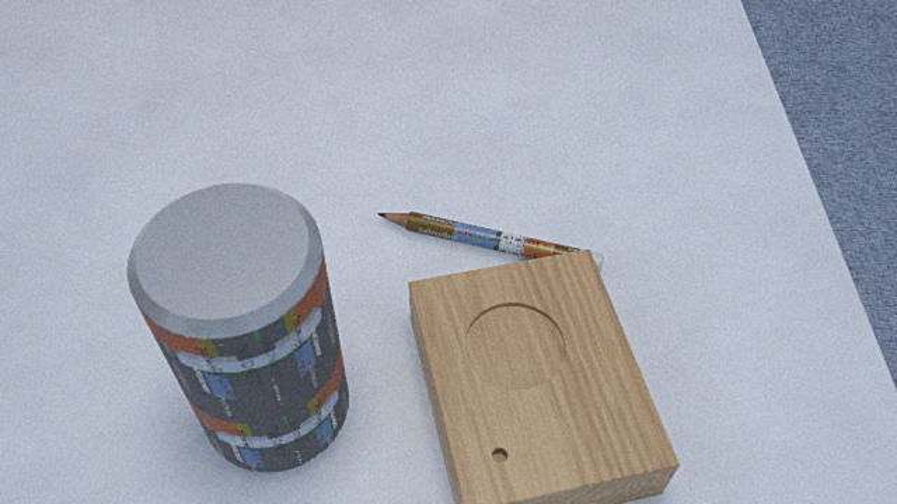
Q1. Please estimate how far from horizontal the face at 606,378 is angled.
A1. approximately 0 deg

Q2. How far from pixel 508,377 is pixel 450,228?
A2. approximately 10.2 centimeters

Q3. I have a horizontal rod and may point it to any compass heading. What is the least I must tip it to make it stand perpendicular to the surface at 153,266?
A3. approximately 90 deg

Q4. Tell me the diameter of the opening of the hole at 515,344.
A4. approximately 4.4 centimeters

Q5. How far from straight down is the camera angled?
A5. approximately 37 deg

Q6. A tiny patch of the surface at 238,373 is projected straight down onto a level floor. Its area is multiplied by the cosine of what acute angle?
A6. approximately 90 deg

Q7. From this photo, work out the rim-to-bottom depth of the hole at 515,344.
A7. approximately 0.3 centimeters

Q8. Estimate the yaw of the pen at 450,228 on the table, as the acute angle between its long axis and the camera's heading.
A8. approximately 76 deg

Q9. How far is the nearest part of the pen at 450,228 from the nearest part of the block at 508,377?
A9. approximately 0.8 centimeters

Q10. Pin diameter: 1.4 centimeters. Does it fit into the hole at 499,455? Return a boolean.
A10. false

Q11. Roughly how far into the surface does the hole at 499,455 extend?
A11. approximately 0.6 centimeters

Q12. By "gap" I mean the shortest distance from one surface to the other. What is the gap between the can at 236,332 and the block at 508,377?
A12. approximately 3.6 centimeters

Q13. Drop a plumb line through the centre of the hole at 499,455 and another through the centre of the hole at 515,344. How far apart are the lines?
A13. approximately 5.2 centimeters

